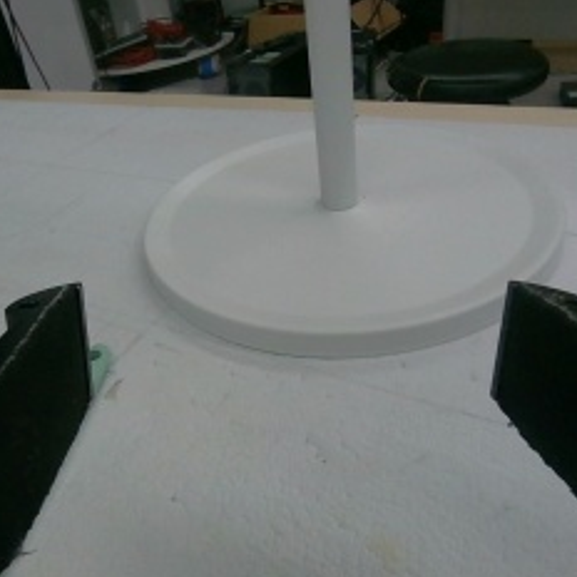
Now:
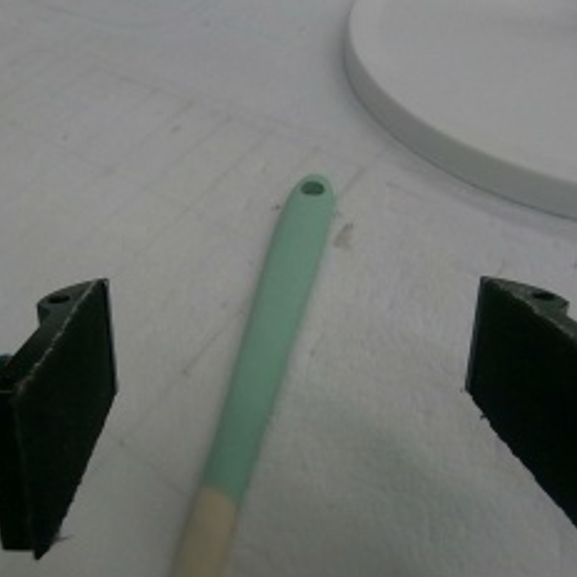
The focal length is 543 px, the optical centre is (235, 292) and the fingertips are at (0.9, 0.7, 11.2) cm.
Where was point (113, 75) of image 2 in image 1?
out of view
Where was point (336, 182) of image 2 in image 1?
[119, 347]
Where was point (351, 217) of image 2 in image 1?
[123, 374]
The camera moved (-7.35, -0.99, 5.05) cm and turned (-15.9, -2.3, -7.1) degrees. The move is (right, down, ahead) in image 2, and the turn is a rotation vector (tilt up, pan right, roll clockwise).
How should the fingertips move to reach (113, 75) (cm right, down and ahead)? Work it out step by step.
In image 1: out of view, so can't triangulate
Depth: about 23.3 cm
Right of the camera = (x - centre x) * depth / focal length = (113 - 235) * 23.3 / 543 = -5.2 cm
Down from the camera = (y - centre y) * depth / focal length = (75 - 292) * 23.3 / 543 = -9.3 cm
From the fingertips = (right, down, depth) - fingertips = (-5.2, -9.3, 23.3) - (0.9, 0.7, 11.2) = (-6.1, -10.0, 12.1) cm
Between the fingers? no
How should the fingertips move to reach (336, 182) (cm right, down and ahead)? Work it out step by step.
In image 1: (119, 347)
Lens distortion: small
Corrected for the turn = (119, 347) rotated by (15.9, 2.3, 7.1) degrees = (144, 182)
Disparity in x = 144 - 336 = -192 px
Pixels from centre = 144 - 235 = -91 px
Depth = (focal length * move right - pixels from centre * move ahead) / disparity = (543 * (-7.35) - (-91) * 5.05) / (-192) = (-3991.05 - (-459.55)) / (-192) = -3531.5 / (-192) = 18.4 cm
Right of the camera = (x - centre x) * depth / focal length = (336 - 235) * 18.4 / 543 = 3.4 cm
Down from the camera = (y - centre y) * depth / focal length = (182 - 292) * 18.4 / 543 = -3.7 cm
From the fingertips = (right, down, depth) - fingertips = (3.4, -3.7, 18.4) - (0.9, 0.7, 11.2) = (2.5, -4.4, 7.2) cm
Between the fingers? no
